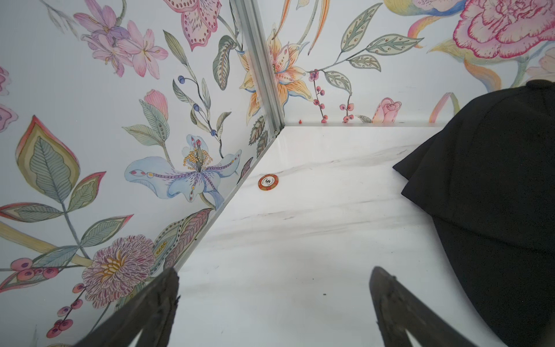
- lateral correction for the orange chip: Left.
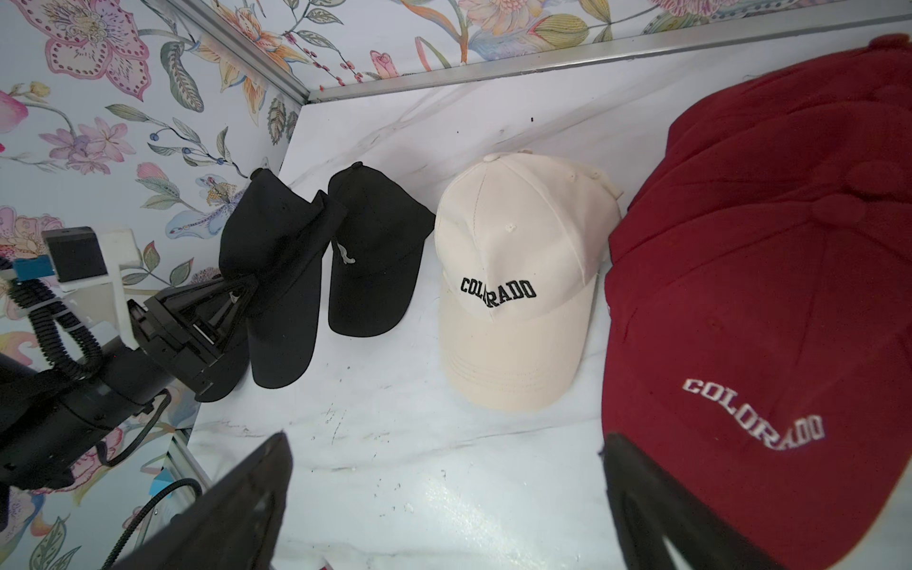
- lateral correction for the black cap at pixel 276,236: Left.
